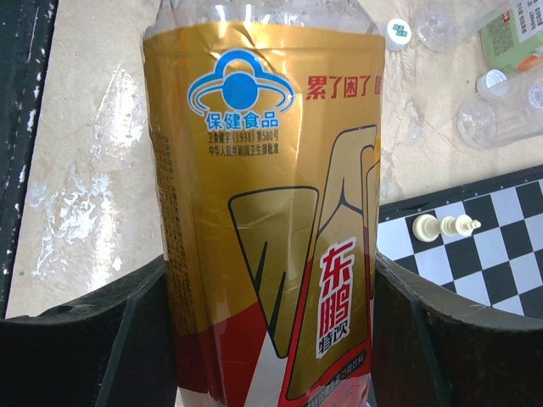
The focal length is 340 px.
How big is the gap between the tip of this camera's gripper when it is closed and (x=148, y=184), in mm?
170

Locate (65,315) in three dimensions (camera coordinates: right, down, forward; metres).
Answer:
(-0.044, 0.022, 0.068)

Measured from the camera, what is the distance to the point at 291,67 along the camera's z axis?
6.4cm

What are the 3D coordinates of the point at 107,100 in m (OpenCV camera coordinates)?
(-0.142, -0.090, 0.275)

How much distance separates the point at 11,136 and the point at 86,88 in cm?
6.7

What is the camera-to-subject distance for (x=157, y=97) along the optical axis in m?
0.07

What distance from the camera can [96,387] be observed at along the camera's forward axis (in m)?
0.07

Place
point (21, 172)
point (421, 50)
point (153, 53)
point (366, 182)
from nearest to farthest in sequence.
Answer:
point (153, 53) → point (366, 182) → point (21, 172) → point (421, 50)

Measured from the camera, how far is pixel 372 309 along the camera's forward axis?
109mm

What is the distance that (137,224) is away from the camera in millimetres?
271

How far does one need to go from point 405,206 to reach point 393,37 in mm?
177

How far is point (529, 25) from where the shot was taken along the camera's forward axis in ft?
1.09

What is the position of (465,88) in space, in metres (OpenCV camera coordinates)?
(0.212, -0.136, 0.374)

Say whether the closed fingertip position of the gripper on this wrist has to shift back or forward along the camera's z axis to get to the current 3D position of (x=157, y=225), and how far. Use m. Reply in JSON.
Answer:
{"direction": "forward", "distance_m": 0.125}

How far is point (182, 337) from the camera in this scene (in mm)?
97

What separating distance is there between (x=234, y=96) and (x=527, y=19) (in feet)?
1.35

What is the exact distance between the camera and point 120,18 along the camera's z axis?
0.933 feet

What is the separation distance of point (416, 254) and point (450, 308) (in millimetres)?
253

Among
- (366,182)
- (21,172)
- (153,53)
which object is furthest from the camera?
(21,172)

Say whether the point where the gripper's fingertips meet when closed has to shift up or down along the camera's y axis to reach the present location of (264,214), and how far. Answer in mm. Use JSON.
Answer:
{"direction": "up", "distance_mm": 17}

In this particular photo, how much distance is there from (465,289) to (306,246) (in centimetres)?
30.4

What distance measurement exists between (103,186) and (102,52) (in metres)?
0.11

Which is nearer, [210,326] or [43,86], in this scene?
[210,326]

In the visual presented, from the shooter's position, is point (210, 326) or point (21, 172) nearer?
point (210, 326)

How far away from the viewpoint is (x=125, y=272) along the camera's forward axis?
264 millimetres

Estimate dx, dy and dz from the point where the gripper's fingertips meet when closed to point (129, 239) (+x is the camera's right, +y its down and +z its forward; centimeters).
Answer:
(-11.9, 0.7, 11.9)
